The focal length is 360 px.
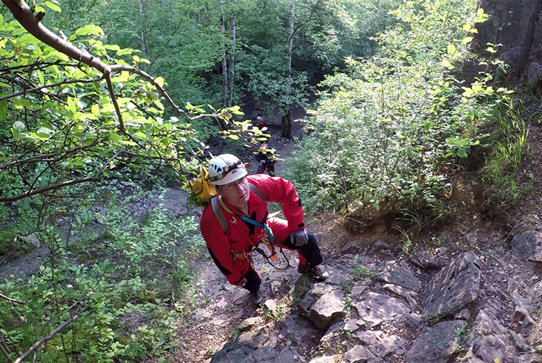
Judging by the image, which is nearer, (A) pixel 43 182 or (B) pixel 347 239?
(A) pixel 43 182

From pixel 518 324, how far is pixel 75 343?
4.24 m

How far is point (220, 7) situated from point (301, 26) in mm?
4137

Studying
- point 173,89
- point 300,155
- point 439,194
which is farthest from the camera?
point 173,89

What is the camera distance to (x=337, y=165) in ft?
19.4

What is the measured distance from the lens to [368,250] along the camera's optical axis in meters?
5.18

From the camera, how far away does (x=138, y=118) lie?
2584 millimetres

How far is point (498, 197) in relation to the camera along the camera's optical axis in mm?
4445

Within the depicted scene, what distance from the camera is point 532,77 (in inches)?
223

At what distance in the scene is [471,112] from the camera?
15.3 ft

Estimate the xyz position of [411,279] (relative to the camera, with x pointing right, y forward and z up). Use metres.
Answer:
(1.69, 4.38, -1.17)

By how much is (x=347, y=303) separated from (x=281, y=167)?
32.8 ft

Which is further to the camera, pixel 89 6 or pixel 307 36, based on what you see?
pixel 307 36

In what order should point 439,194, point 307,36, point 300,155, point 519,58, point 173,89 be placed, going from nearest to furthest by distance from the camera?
point 439,194 → point 519,58 → point 300,155 → point 173,89 → point 307,36

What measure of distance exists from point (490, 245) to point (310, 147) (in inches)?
245

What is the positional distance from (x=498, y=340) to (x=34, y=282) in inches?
199

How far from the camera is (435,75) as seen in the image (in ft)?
17.0

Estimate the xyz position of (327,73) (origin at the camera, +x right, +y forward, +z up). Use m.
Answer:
(3.29, 21.16, 6.27)

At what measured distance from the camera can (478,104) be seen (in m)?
5.14

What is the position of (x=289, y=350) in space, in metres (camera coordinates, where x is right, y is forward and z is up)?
(0.20, 3.99, -1.85)

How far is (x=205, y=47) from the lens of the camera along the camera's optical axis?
13.0 metres

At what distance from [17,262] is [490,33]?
935 cm

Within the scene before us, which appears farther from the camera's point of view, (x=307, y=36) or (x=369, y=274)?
(x=307, y=36)
